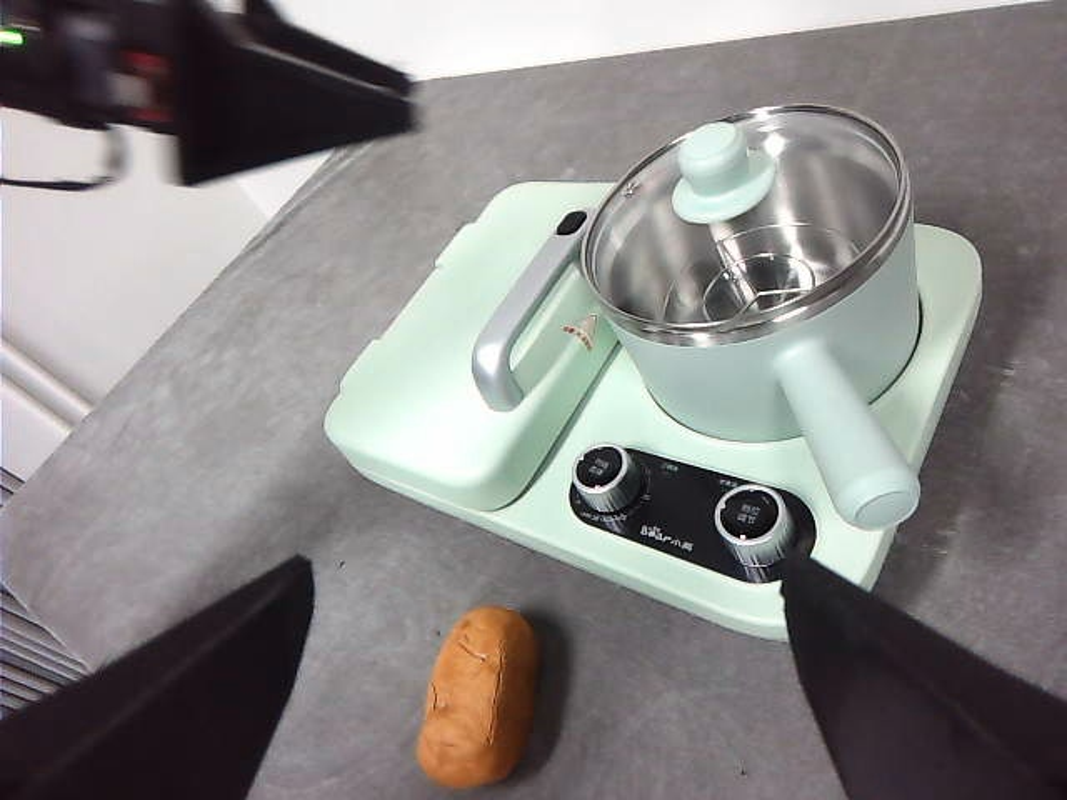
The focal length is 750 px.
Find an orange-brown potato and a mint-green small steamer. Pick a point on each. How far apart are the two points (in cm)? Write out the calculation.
Orange-brown potato: pixel (477, 695), depth ≈ 37.7 cm
Mint-green small steamer: pixel (752, 392), depth ≈ 35.5 cm
Difference in the image plane ≈ 20.1 cm
Depth difference = 37.7 - 35.5 = 2.2 cm
Distance = √(difference in the image plane² + depth difference²) = √(20.1² + 2.2²) = 20.2 cm
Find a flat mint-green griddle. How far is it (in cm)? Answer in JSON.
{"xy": [435, 400], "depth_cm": 46.4}
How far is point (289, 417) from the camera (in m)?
0.675
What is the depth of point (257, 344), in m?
0.778
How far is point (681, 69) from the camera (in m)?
0.764
